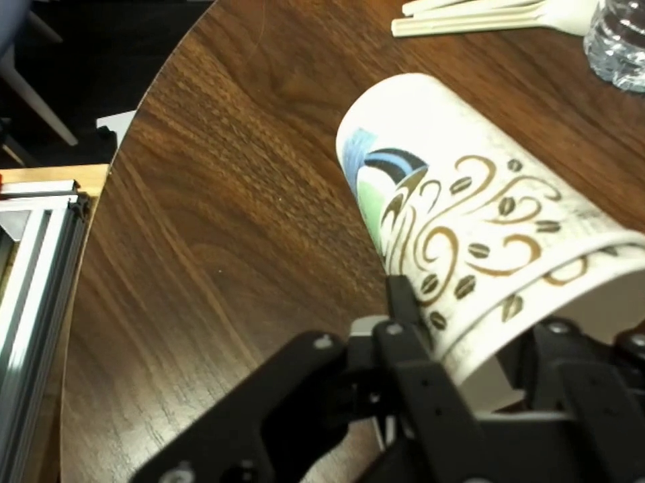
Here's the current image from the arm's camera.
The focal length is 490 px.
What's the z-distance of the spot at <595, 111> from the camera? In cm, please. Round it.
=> 26 centimeters
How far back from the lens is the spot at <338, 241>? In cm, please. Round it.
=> 23 centimeters
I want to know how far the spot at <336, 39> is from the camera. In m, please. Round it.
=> 0.30 meters
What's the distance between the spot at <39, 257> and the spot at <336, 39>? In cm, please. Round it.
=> 36 centimeters
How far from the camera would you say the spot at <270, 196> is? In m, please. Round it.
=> 0.25 meters
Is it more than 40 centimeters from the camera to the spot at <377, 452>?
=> no
